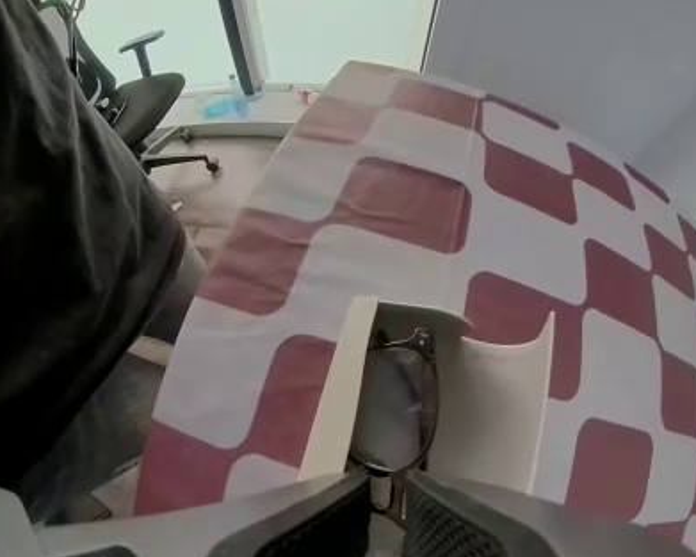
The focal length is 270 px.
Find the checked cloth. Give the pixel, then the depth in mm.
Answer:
(406,210), 173 mm

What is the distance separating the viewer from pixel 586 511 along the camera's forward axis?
8.4 centimetres

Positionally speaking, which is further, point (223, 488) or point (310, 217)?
point (310, 217)

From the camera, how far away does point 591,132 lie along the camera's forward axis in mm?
230

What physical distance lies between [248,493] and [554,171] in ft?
1.065

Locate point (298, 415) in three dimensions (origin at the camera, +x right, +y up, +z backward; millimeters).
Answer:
(-26, -66, -121)

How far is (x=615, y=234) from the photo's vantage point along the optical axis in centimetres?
17.2

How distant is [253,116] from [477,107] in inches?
56.12

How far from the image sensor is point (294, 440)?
116 millimetres

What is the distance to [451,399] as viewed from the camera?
119 mm

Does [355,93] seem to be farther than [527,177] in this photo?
Yes

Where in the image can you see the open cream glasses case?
(509, 401)

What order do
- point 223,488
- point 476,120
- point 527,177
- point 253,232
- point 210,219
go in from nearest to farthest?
point 223,488 < point 253,232 < point 527,177 < point 476,120 < point 210,219

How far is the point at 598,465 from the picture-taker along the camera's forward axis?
0.096 m

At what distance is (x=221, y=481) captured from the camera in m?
0.107

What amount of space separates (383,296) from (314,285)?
0.039 meters

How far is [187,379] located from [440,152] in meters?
0.230

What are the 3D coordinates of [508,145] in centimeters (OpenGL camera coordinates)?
(13.6, 12.5, -21.0)

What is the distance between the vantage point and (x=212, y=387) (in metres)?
0.128
